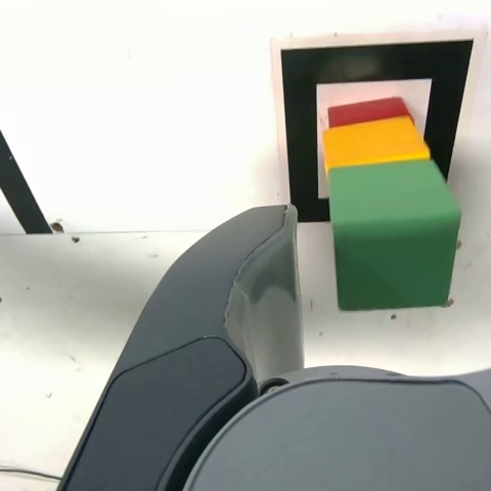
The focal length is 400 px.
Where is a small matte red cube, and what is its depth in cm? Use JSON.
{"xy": [366, 112], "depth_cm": 21.3}
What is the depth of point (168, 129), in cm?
23.1
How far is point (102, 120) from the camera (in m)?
0.229
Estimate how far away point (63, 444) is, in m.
0.459
